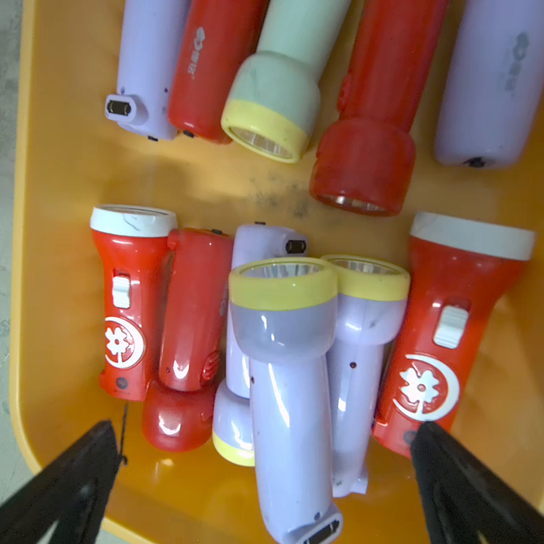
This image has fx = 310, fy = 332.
How far do the fingertips need to slide left or right to match up with the red flashlight near x=360, y=176? (Unit: cm) Positive means right.

4.2

Estimate the vertical offset, in the gripper's own frame, from the end-effector axis to the red flashlight near x=360, y=176. (Unit: cm) Use signs: + is down.

-6.1

How much more must the gripper move forward for its fingers to be level with the red flashlight near x=360, y=176? (Unit: cm)

7.9

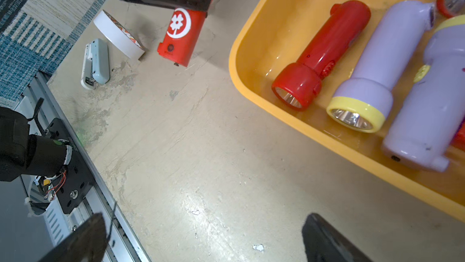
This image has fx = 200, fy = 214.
How far do the fingertips need to slide left or right to match up with the red-and-white flashlight near x=177, y=45? (Unit: cm) Use signs: + is right.

-3.4

Estimate the vertical offset, in the gripper's own frame, from the end-effector axis to the lilac flashlight near x=361, y=102. (Unit: cm) Use signs: + is down.

-1.1

How much more must the gripper move forward for its fingers to be level with the red-and-white flashlight near x=177, y=45? (Unit: cm)

18.1

